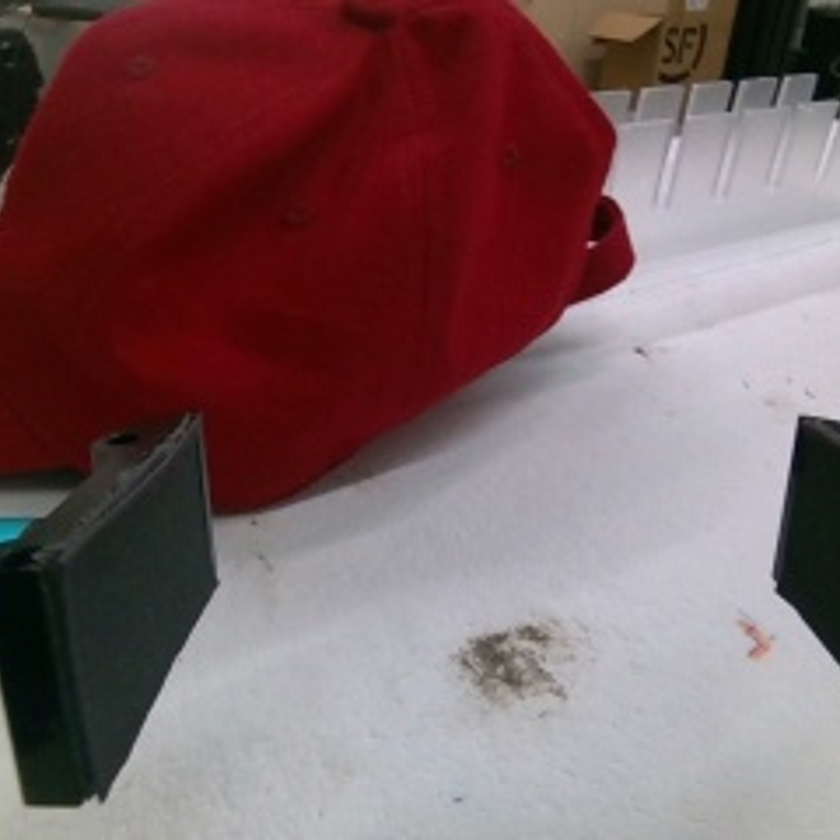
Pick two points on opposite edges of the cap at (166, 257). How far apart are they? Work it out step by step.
Real span: about 12.5 cm
Opposite edges: (52, 79), (310, 480)
Span in the image = sqrt((310 - 52)^2 + (480 - 79)^2) = 477 px
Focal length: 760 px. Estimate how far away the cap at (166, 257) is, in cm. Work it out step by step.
Distance from the camera = focal length * real span / span in the image = 760 * 12.5 / 477 = 19.9 cm
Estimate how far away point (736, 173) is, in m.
0.35
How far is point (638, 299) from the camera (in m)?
0.33
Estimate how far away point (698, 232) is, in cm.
35.9
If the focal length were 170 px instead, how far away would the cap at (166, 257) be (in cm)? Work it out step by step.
Distance from the camera = focal length * real span / span in the image = 170 * 12.5 / 477 = 4.5 cm
